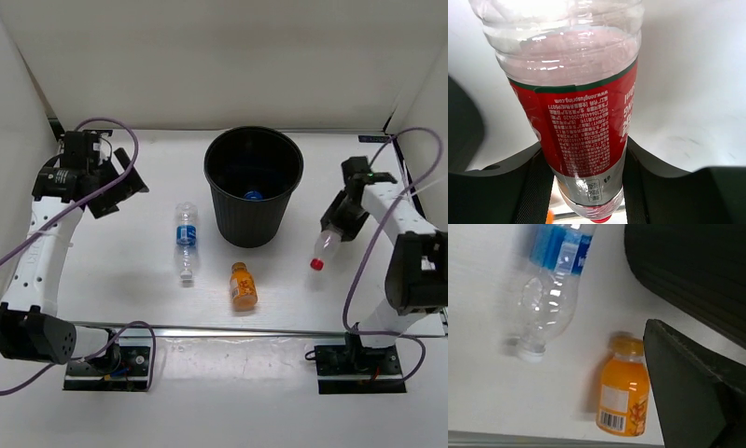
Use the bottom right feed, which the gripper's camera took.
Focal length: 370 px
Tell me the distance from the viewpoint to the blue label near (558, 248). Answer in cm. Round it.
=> 35 cm
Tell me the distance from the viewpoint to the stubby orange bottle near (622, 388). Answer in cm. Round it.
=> 45 cm
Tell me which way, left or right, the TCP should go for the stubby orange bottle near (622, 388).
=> Right
